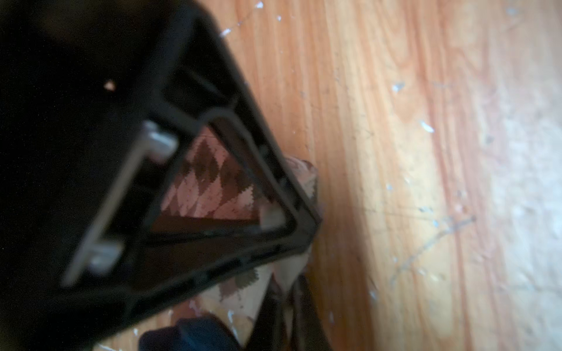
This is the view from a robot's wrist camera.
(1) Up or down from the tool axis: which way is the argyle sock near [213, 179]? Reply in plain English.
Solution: It's up in the gripper's frame.
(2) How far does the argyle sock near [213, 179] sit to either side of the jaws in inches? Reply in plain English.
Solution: I'd say 1.8 in to the left.
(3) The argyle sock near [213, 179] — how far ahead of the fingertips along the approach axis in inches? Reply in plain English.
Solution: 2.1 in more.
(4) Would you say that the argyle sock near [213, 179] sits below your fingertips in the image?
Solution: No.
